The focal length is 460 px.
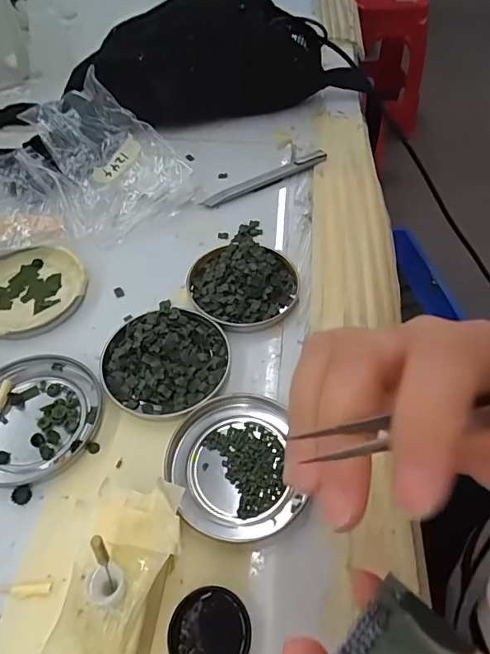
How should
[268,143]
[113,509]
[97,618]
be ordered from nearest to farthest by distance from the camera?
1. [97,618]
2. [113,509]
3. [268,143]

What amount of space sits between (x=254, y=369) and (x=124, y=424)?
85 mm

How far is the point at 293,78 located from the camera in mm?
472

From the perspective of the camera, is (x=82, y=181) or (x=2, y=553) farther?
(x=82, y=181)

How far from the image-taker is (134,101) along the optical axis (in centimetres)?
46.9

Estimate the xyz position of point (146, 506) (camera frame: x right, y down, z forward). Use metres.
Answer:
(-0.045, 0.082, 0.217)

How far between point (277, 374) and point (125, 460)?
0.103 metres

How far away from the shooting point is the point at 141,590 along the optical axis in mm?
199

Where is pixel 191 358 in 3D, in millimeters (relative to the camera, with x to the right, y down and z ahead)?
(-33, 19, 288)

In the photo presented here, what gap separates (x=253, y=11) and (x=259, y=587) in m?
0.458

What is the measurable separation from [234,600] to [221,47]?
470mm

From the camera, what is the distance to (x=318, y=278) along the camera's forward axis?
341 mm

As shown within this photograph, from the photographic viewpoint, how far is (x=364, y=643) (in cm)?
11.1

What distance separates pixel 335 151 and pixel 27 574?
0.405 m

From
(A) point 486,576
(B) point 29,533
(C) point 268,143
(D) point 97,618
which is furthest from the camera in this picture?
(C) point 268,143

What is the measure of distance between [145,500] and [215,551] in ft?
0.156

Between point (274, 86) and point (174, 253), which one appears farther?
point (274, 86)

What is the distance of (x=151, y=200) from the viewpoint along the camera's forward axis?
377 mm

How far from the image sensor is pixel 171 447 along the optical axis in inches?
10.41

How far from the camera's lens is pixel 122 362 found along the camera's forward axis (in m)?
0.290

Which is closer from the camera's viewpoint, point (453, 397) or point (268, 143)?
point (453, 397)

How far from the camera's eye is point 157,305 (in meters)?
0.330

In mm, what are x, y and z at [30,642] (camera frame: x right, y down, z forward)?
(-96, 141, 217)
